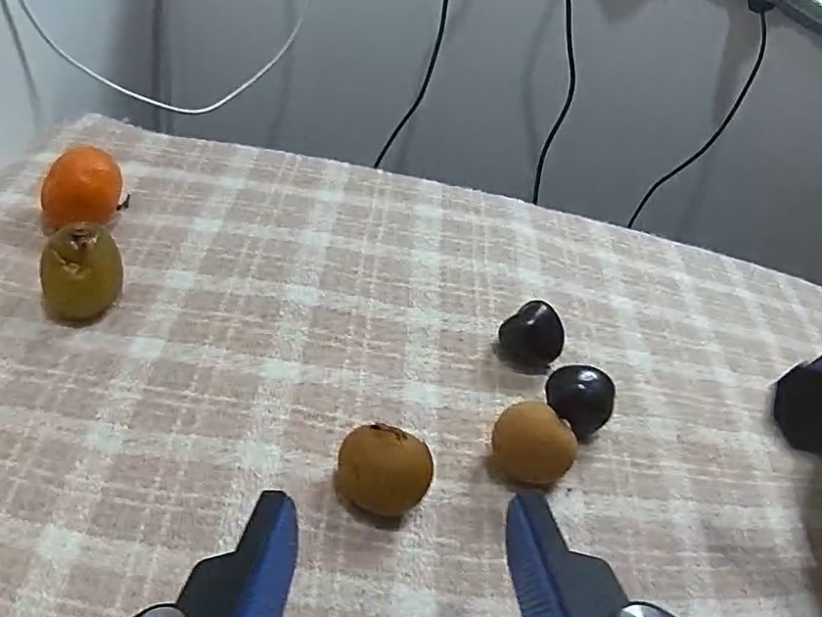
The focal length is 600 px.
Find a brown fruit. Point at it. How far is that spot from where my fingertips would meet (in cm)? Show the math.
Where the fingertips would meet: at (401, 510), depth ≈ 13.1 cm
Brown fruit: at (384, 463), depth ≈ 16.2 cm
Ahead = object depth - fingertip depth = 16.2 - 13.1 = 3.1 cm
Right of the fingertips ≈ -0.5 cm
Down from the fingertips ≈ -0.5 cm
Distance = √(ahead² + right² + down²) = √(3.1² + (-0.5)² + (-0.5)²) = 3.2 cm
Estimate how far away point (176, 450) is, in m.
0.17
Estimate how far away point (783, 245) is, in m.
0.55
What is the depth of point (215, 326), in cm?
21.0
